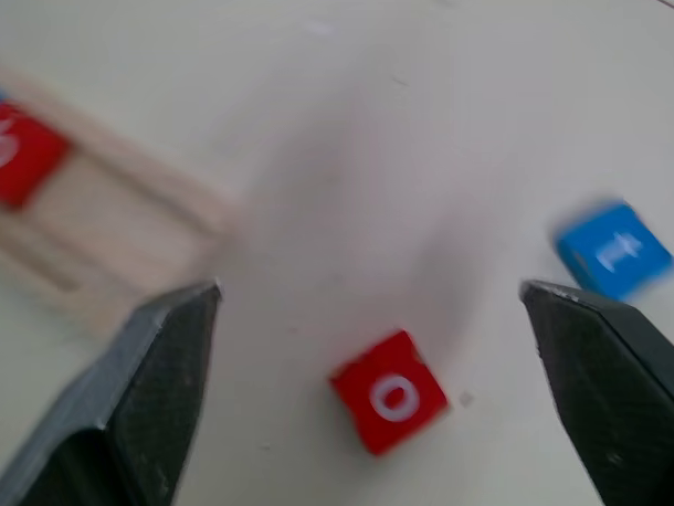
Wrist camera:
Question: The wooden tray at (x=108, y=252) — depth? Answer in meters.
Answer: 0.153 meters

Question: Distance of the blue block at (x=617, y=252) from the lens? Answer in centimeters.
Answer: 15.3 centimeters

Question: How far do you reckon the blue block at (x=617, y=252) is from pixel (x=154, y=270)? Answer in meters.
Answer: 0.163 meters

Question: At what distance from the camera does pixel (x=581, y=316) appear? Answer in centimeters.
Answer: 7.8 centimeters

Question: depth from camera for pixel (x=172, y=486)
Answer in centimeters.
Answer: 7.1 centimeters

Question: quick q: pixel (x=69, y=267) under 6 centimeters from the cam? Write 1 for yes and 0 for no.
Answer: 0

